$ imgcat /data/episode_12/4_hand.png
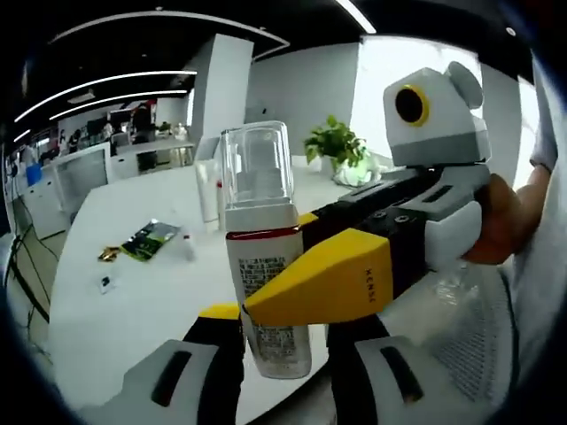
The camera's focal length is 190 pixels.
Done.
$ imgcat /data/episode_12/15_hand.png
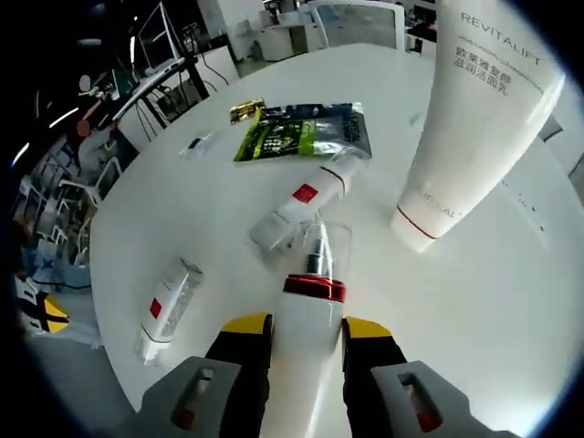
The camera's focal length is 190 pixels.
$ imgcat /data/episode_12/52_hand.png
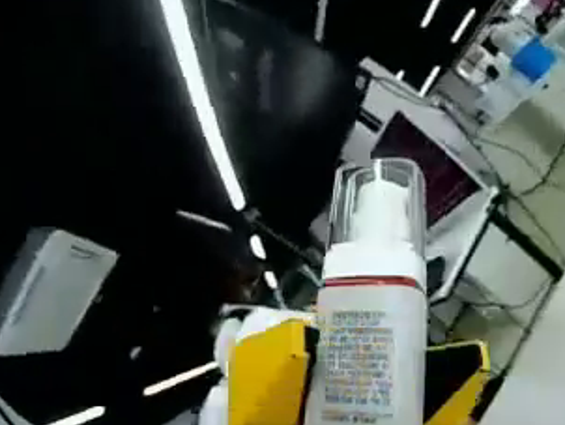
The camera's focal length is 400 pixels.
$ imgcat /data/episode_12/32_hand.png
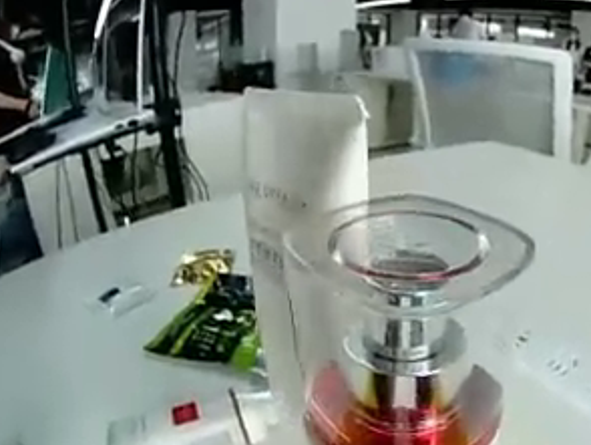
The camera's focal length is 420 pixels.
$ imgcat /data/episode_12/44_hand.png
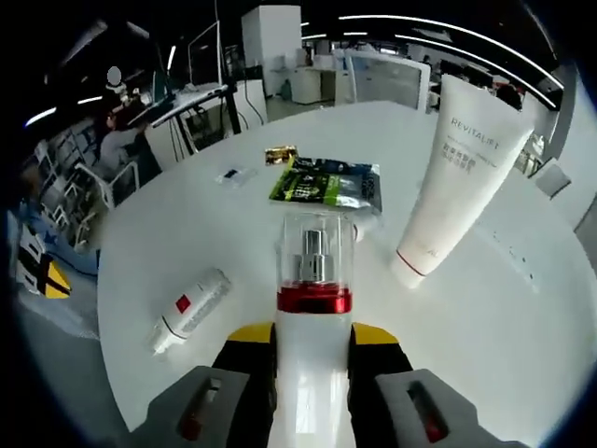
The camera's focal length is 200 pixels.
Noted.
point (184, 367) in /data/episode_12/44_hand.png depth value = 5.2 inches
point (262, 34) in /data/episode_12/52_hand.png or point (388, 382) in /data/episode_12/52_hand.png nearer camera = Point (388, 382) in /data/episode_12/52_hand.png
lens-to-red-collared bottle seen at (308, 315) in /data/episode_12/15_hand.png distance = 3.5 inches
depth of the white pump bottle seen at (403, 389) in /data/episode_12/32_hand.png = 2.9 inches
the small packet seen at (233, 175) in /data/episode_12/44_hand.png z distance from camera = 12.8 inches
